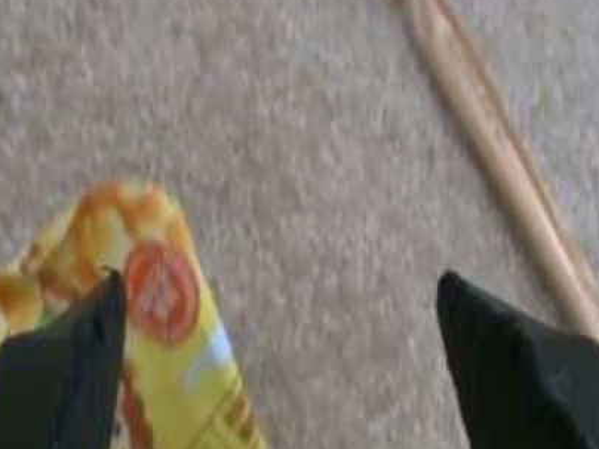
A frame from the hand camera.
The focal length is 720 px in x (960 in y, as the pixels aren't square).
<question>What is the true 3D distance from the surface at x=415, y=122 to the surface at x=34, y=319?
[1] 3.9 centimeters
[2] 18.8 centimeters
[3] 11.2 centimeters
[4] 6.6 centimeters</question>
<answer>2</answer>
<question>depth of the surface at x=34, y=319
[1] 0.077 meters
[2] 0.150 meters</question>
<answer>2</answer>
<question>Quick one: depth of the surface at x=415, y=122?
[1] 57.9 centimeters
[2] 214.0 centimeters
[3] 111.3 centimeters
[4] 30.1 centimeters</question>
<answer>4</answer>
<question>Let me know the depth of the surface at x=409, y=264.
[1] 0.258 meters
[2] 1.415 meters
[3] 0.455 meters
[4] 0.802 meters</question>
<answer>1</answer>
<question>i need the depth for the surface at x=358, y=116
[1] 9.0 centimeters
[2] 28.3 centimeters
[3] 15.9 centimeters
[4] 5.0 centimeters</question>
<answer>2</answer>
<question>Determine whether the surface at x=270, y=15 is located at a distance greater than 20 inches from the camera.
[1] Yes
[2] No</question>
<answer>2</answer>
